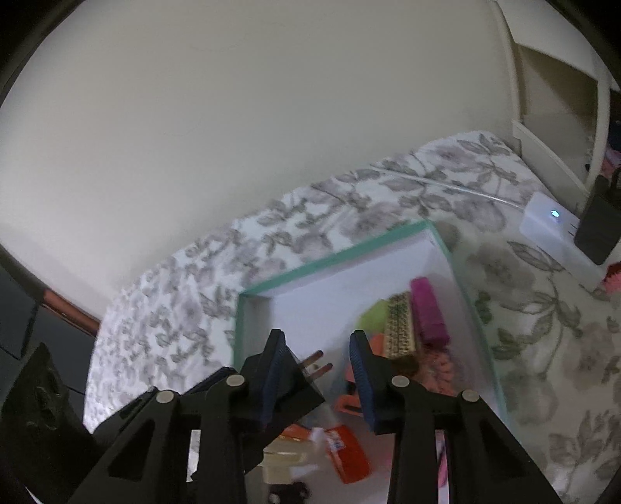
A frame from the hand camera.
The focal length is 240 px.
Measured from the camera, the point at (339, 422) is 16 centimeters away.
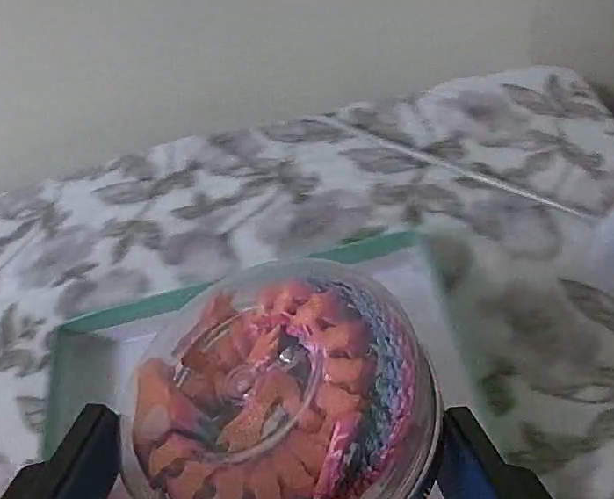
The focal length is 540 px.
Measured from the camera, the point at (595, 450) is 23 centimeters away.
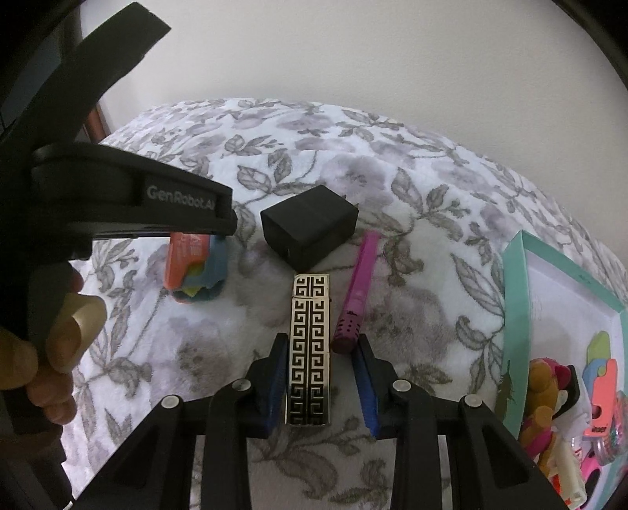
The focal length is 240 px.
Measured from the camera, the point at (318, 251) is 14 centimeters away.
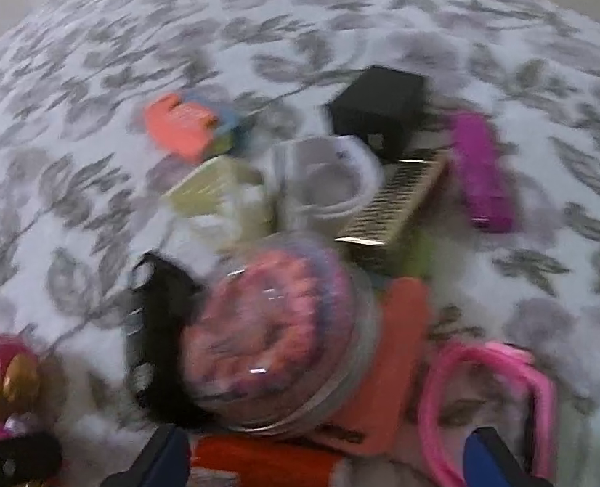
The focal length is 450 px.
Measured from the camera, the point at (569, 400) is 14 centimeters away.
